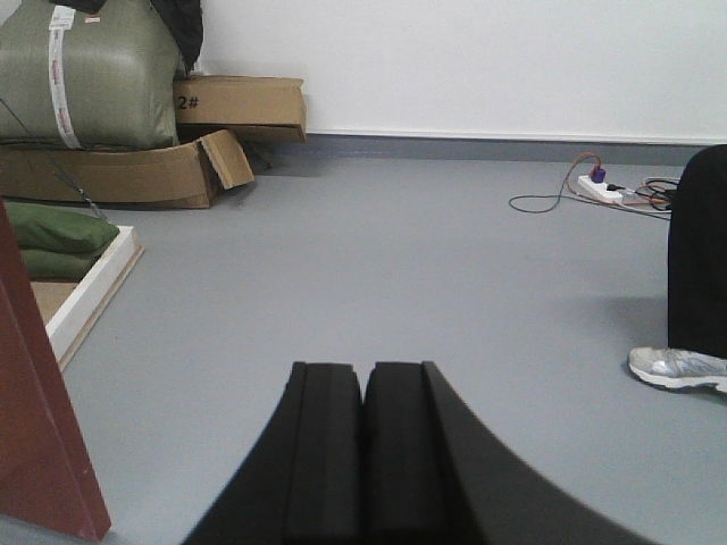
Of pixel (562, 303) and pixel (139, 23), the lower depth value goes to pixel (562, 303).
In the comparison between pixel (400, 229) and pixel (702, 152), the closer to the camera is pixel (702, 152).
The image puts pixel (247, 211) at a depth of 7.0 feet.
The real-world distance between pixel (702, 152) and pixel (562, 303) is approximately 1.8 feet.
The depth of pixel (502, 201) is 7.4 feet.
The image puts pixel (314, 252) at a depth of 6.2 feet.
